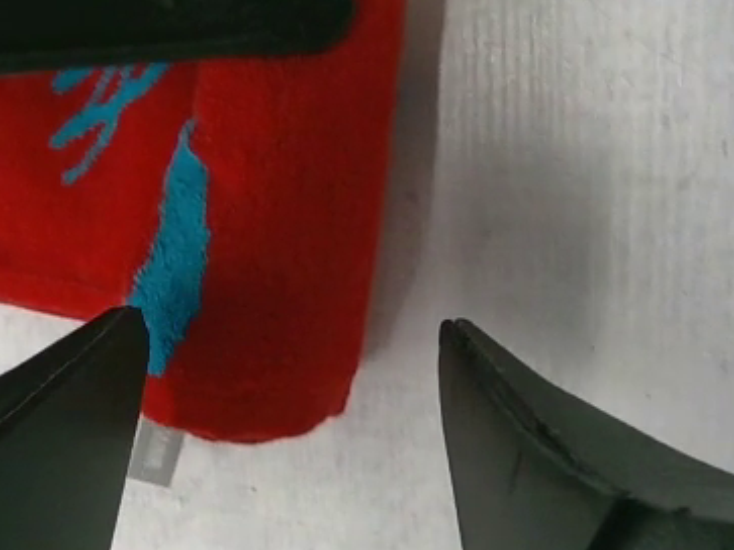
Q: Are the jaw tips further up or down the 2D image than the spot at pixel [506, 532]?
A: The jaw tips are further up in the 2D image.
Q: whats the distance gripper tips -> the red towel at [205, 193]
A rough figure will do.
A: Approximately 4 centimetres.
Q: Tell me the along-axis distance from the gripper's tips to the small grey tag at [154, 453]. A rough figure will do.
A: Roughly 2 centimetres ahead of the tips.
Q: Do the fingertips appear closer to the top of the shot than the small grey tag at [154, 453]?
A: Yes.
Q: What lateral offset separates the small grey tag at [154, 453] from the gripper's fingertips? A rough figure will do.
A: Probably 4 centimetres to the left.
